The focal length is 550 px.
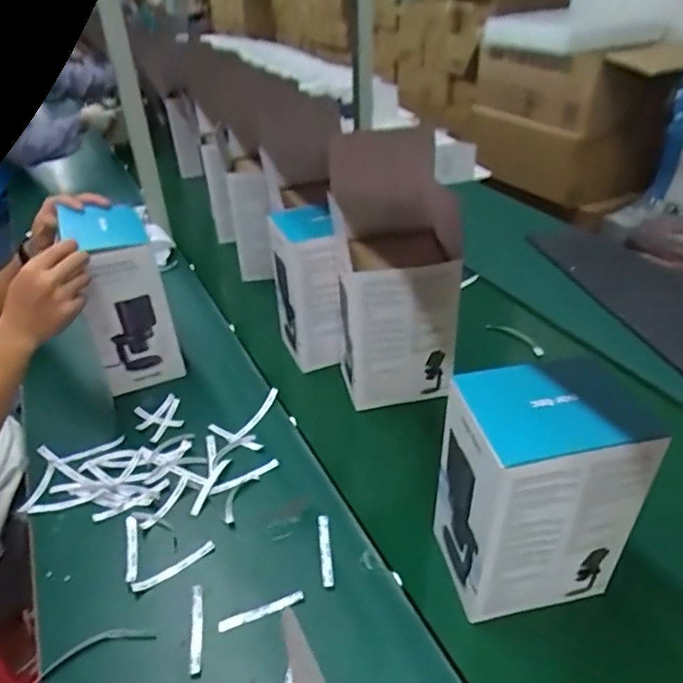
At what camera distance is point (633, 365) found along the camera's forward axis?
87.3cm

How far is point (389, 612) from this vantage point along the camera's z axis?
0.557m

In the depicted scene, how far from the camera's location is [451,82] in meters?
2.461

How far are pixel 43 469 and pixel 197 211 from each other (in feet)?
3.990

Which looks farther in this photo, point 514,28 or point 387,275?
point 514,28

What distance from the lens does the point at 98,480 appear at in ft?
2.343

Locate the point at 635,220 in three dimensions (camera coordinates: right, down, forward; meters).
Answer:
(0.841, -0.345, 1.581)

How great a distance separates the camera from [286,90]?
44.12 inches

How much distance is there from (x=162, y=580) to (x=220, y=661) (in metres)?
0.113

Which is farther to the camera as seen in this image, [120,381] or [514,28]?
[514,28]

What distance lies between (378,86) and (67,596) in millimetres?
1368

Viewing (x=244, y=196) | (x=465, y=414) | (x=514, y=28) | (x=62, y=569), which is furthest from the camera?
(x=514, y=28)

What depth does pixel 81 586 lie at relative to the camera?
0.599 metres

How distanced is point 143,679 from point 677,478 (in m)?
0.671

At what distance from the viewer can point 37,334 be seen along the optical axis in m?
0.676

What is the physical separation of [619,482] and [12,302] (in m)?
0.667

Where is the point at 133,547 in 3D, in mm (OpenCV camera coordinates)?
(-238, 236, 634)

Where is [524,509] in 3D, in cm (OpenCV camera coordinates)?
(15.0, 13.8, 45.5)

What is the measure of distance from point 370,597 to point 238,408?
347mm

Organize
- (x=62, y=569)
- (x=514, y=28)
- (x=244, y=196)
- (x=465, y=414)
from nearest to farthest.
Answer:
(x=465, y=414) → (x=62, y=569) → (x=244, y=196) → (x=514, y=28)

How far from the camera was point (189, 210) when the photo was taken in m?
1.815

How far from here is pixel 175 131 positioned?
1555 mm

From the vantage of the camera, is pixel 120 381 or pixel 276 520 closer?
pixel 276 520
